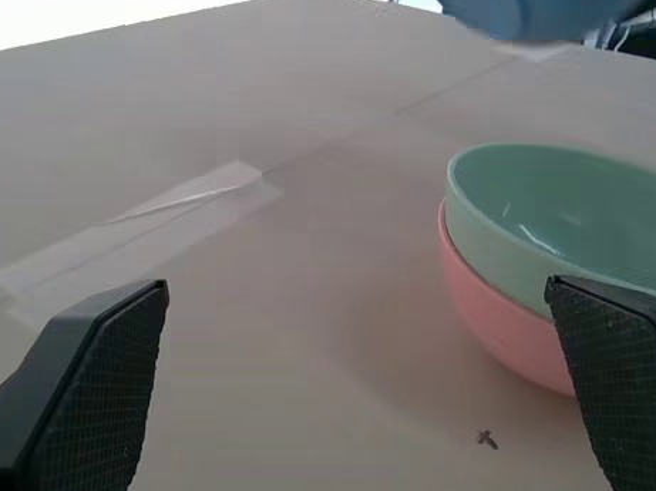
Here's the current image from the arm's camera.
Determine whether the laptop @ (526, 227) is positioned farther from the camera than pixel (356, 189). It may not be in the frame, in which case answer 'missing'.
missing
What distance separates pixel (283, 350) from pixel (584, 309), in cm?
about 20.2 centimetres
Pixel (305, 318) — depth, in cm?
about 30.0 centimetres
